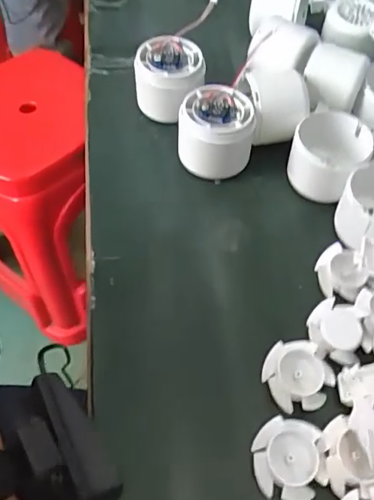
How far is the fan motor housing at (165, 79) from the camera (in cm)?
43.8
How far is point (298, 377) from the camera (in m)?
0.295
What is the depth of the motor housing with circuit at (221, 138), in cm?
39.6
